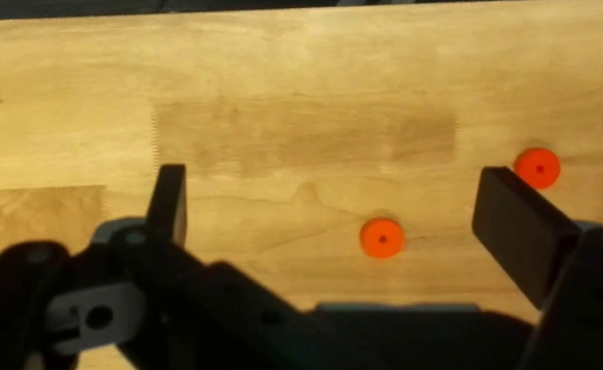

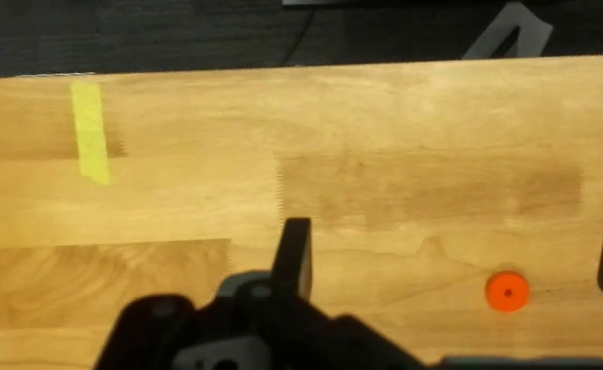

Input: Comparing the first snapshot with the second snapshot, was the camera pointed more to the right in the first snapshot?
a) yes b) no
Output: a) yes
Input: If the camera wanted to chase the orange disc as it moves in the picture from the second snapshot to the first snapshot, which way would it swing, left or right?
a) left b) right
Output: a) left
